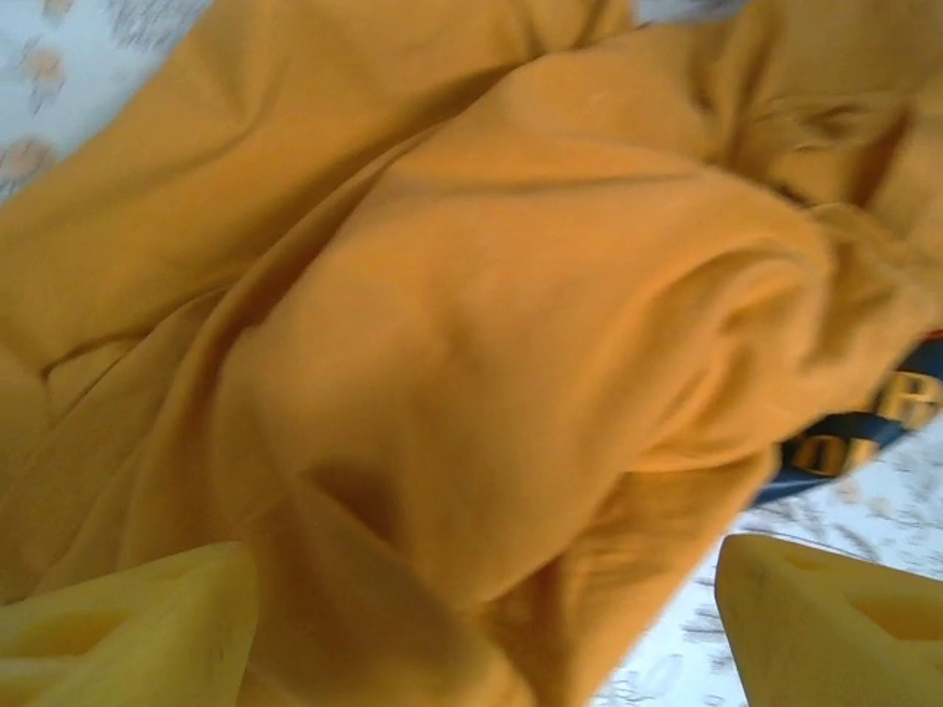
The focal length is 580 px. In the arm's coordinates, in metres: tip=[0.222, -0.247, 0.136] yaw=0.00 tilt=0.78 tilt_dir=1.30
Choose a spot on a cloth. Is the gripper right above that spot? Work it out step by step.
Cloth: at (439, 305)
Spot straight below the gripper: (428, 551)
Error right in the picture ≈ 0.001 m
Error up in the picture ≈ 0.064 m
Picture right, in the arm's axes = (cos(yaw), sin(yaw)) = (cos(0.00), sin(0.00)) = (1.000, 0.000)
Picture up, in the arm's axes = (-sin(yaw), cos(yaw)) = (0.000, 1.000)
Move = error right * picture right + error up * picture up = 0.001 * (1.000, 0.000) + 0.064 * (0.000, 1.000) = (0.001, 0.064) m
Goal = tip + move = (0.222, -0.247) + (0.001, 0.064) = (0.223, -0.183) m
Distance to move = sqrt(0.001^2 + 0.064^2) = 0.064 m
Lined up (within 0.02 m)? 0.064 >= 0.02, so no
